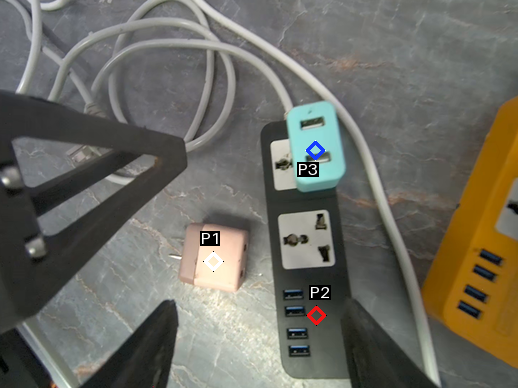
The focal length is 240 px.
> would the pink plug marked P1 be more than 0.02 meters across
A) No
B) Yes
B) Yes
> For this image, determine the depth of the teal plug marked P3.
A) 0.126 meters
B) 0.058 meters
A) 0.126 meters
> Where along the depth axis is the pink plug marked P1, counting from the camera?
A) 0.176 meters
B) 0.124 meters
A) 0.176 meters
